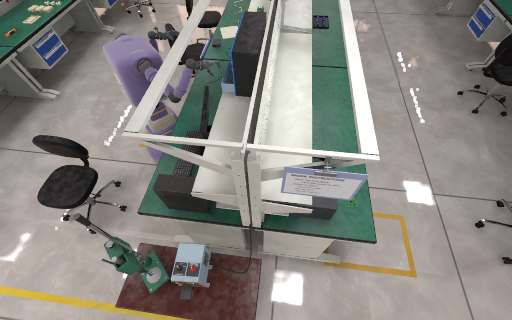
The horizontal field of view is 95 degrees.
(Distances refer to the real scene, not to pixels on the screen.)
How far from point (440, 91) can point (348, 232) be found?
3.134 m

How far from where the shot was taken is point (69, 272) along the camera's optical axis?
2.137 meters

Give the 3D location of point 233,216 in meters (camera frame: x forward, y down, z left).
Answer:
(1.593, 0.382, 0.152)

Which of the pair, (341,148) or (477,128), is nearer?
(341,148)

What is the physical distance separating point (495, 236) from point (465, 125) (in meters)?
1.463

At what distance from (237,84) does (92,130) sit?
8.142 feet

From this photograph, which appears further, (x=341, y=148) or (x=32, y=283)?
(x=32, y=283)

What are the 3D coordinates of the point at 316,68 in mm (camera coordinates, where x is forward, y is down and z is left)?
(2475, -961, -636)

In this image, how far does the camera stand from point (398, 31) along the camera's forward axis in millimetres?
4296

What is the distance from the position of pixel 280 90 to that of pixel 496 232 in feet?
8.236

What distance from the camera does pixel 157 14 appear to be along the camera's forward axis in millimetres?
4808

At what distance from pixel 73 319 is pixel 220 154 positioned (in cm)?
192.6

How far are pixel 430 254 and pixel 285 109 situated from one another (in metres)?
1.933

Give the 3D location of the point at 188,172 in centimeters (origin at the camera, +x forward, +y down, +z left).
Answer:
(176.3, 9.4, 50.5)

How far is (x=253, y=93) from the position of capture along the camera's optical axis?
1178 millimetres

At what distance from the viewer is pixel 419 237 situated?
225.6cm

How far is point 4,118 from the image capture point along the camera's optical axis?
10.613ft

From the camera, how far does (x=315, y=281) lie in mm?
2063

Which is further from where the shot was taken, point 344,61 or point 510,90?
point 510,90

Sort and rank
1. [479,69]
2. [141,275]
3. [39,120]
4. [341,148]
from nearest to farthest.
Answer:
[141,275], [341,148], [39,120], [479,69]

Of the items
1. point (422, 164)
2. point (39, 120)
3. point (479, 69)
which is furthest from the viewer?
point (479, 69)

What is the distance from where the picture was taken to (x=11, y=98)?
3460mm

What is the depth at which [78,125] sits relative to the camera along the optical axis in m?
3.139
